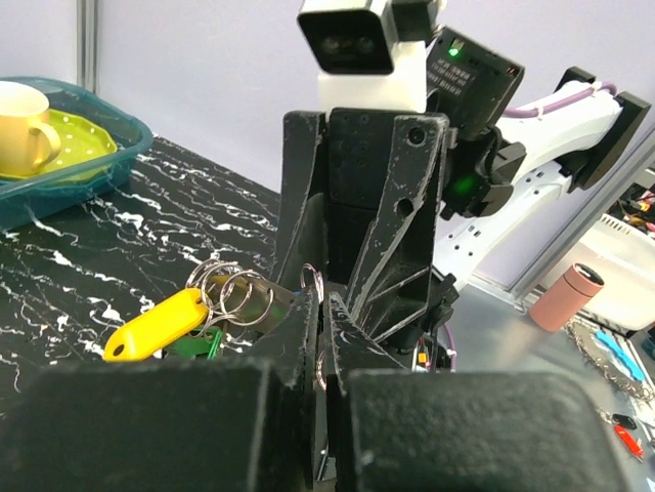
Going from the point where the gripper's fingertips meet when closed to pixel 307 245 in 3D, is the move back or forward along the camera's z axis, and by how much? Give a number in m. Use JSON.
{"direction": "forward", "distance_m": 0.056}

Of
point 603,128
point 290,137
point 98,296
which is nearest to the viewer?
point 290,137

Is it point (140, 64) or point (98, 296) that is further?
point (140, 64)

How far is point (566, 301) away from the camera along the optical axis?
2.453 feet

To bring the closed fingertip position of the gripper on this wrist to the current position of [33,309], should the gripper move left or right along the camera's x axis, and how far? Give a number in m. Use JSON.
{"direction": "left", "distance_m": 0.325}

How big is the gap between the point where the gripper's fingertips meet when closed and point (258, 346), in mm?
58

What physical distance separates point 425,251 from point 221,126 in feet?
2.353

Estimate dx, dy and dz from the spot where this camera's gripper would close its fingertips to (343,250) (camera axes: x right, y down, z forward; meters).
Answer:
(0.010, -0.019, 0.084)

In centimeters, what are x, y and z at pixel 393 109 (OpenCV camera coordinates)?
(3.3, -7.1, 20.2)

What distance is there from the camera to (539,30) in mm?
614

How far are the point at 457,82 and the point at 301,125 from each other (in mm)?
110

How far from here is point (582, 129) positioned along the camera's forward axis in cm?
41.1

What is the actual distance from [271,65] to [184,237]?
1.190 feet

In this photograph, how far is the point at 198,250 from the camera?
60.3 cm

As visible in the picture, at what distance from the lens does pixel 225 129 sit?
82.1 cm

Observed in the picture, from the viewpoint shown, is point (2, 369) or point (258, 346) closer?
point (258, 346)

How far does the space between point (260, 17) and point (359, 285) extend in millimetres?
689

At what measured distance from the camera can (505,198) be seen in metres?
0.336

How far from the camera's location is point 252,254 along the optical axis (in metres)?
0.640

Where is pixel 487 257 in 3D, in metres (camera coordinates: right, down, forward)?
(0.331, 0.017, 0.830)

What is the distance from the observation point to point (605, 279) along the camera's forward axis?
83.3 centimetres

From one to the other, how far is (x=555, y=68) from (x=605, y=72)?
0.074m

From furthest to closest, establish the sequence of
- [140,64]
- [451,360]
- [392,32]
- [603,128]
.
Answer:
[140,64] > [451,360] > [603,128] > [392,32]

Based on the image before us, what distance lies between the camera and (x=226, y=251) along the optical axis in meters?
0.624

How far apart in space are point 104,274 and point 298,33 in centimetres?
50.9

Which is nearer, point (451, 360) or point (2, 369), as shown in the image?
point (2, 369)

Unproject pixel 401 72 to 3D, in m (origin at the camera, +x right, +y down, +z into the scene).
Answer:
(0.036, -0.087, 0.195)
